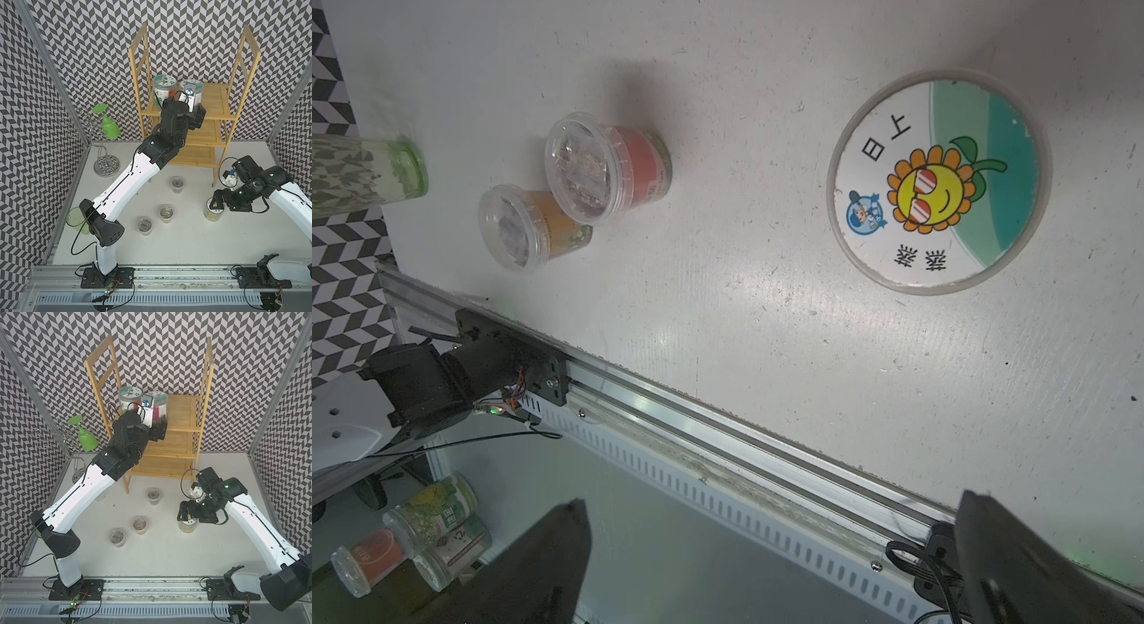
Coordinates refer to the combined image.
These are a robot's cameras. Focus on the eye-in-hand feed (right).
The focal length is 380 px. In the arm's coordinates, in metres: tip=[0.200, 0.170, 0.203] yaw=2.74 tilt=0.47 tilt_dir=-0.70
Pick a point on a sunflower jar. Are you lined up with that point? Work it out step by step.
Sunflower jar: at (940, 182)
Going straight down, the gripper lands at: (872, 285)
Error right in the image ≈ 0.032 m
Error up in the image ≈ 0.069 m
Image right, in the arm's axes = (cos(yaw), sin(yaw)) = (cos(2.74), sin(2.74)) = (-0.920, 0.391)
Image up, in the arm's axes = (-sin(yaw), cos(yaw)) = (-0.391, -0.920)
Move = error right · image right + error up · image up = 0.032 · (-0.920, 0.391) + 0.069 · (-0.391, -0.920) = (-0.056, -0.051) m
Goal = tip + move = (0.200, 0.170) + (-0.056, -0.051) = (0.144, 0.119) m
Length of the move = √((-0.056)² + (-0.051)²) = 0.076 m
Lined up (within 0.02 m)? 0.076 ≥ 0.02, so no
